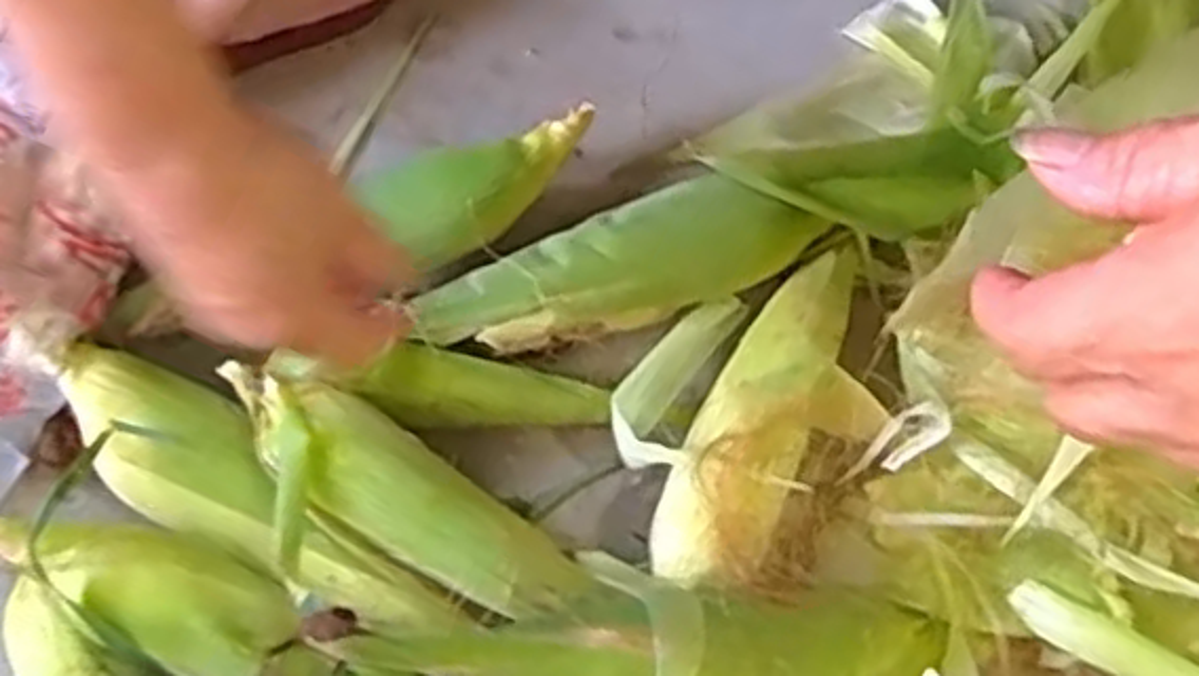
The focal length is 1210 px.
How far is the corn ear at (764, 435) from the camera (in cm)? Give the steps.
Edges: (842, 246), (693, 582)
True size ≈ 17.4 cm
Apparent size = √((842 − 693)² + (582 − 246)²) = 368 px
Distance = focal length × true size / apparent size = 1210 × 17.4 / 368 = 57.2 cm
